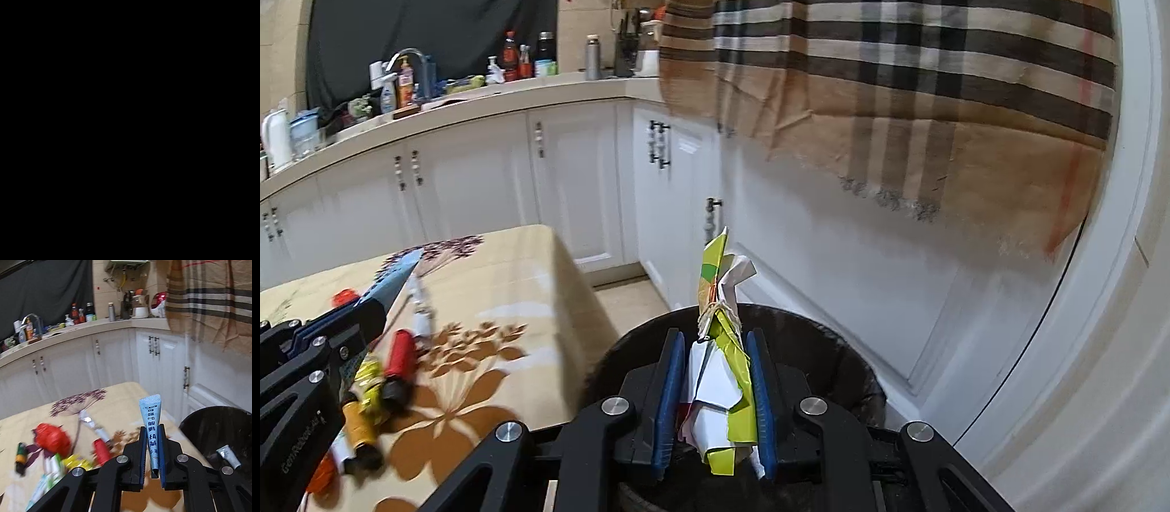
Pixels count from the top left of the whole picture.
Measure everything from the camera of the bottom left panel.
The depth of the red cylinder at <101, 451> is 20.2 cm.
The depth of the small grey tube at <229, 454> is 30.3 cm.
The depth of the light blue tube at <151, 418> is 12.1 cm.
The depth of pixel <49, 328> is 132.2 cm.
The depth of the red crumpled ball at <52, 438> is 21.5 cm.
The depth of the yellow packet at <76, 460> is 19.3 cm.
